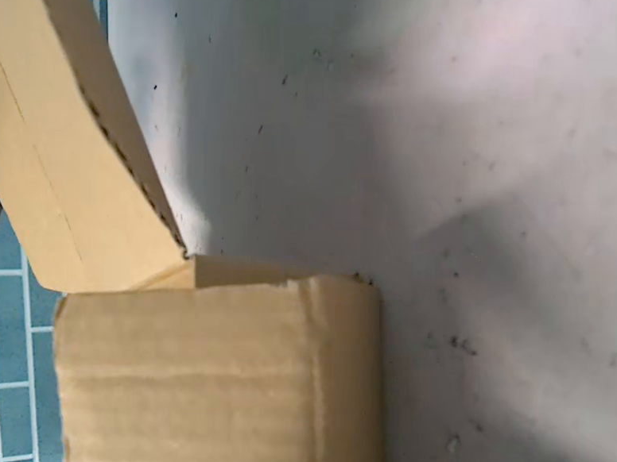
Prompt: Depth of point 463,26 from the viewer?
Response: 0.117m

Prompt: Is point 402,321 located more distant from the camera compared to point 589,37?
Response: yes

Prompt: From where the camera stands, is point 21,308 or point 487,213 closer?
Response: point 487,213

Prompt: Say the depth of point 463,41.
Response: 0.116m

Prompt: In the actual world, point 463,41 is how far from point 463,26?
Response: 0.003m

